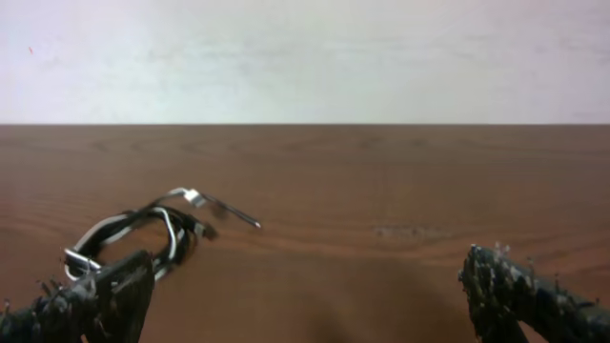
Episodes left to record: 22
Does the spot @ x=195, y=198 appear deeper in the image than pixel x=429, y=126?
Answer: No.
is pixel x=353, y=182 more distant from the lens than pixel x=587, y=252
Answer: Yes.
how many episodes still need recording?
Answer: There are 22 episodes left to record.
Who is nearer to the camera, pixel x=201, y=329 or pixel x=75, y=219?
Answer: Pixel x=201, y=329.
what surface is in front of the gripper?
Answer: a brown wood-look tabletop
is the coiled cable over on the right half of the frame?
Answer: No, the coiled cable is on the left side of the frame.
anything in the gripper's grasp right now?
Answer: No, the gripper is open and isn't holding anything.
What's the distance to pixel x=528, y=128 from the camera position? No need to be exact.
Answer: 0.55 meters.
